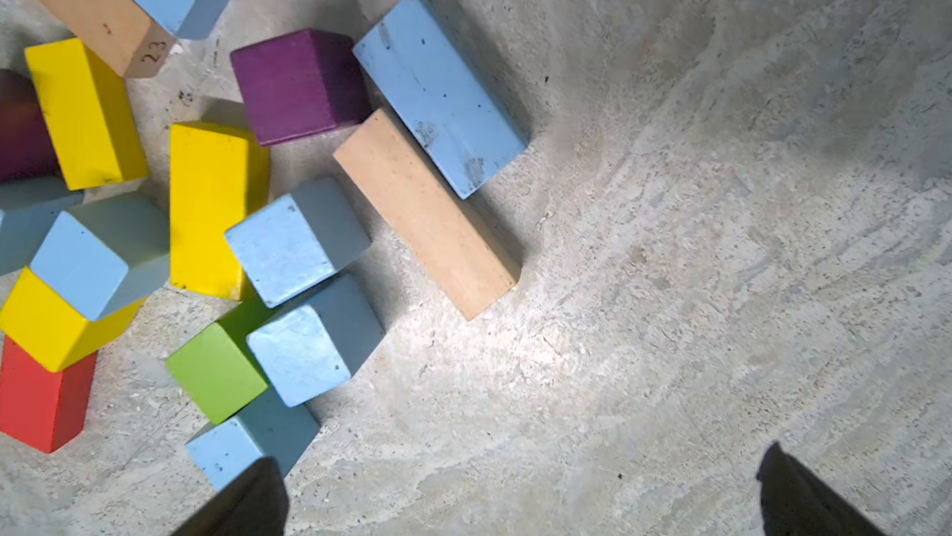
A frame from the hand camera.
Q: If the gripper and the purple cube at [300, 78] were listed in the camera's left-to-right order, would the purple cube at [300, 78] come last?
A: no
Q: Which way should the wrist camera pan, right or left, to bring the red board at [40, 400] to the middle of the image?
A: left
